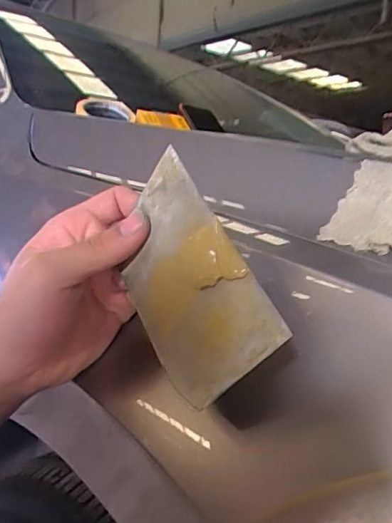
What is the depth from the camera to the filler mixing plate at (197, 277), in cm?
26.4
